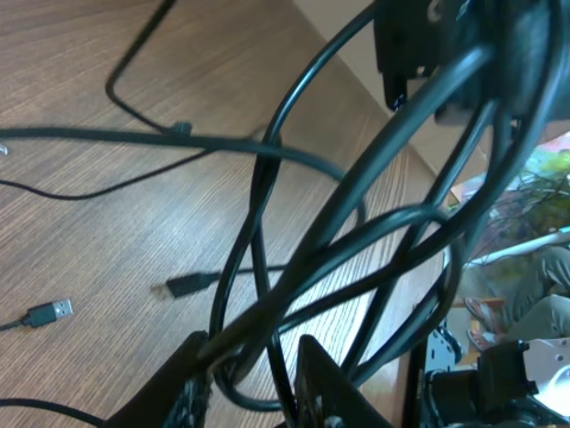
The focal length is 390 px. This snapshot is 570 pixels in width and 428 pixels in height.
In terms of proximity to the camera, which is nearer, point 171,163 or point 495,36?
point 495,36

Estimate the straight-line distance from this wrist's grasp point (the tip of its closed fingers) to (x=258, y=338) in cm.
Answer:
1.1

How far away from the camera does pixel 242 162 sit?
1.635ft

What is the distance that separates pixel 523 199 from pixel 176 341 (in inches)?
102.94

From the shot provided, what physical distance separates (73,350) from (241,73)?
43.9 centimetres

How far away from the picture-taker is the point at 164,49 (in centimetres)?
48.3

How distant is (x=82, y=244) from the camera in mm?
320

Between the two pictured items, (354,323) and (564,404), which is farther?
(354,323)

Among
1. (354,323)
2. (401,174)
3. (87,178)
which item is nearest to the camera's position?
(87,178)

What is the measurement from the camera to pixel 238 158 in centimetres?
49.5

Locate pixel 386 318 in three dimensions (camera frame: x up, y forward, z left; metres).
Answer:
(-0.153, 0.577, -0.148)

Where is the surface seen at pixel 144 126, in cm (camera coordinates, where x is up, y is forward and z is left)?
(9.6, 41.3, 15.6)

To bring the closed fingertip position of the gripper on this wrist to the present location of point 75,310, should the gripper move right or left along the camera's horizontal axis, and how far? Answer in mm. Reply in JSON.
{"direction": "left", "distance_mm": 161}

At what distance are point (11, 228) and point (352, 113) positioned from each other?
627mm

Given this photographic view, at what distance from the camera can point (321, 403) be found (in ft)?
0.209

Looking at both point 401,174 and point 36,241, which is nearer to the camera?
point 36,241

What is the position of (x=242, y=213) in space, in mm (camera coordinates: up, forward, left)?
(1, 463, 52)

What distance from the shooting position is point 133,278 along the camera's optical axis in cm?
34.0

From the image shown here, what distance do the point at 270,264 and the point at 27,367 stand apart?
0.265m

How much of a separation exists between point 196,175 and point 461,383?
0.418 m

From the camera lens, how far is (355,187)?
0.082 m

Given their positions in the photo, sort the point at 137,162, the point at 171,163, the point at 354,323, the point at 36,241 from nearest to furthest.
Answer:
the point at 36,241
the point at 137,162
the point at 171,163
the point at 354,323

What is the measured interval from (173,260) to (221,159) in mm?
155

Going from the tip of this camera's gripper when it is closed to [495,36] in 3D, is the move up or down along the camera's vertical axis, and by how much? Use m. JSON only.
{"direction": "up", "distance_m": 0.071}

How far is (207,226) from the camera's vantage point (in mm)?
419

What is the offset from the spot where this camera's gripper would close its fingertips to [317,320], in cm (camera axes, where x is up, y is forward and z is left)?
(-9.7, 38.3, -4.7)

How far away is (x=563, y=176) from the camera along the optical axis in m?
2.279
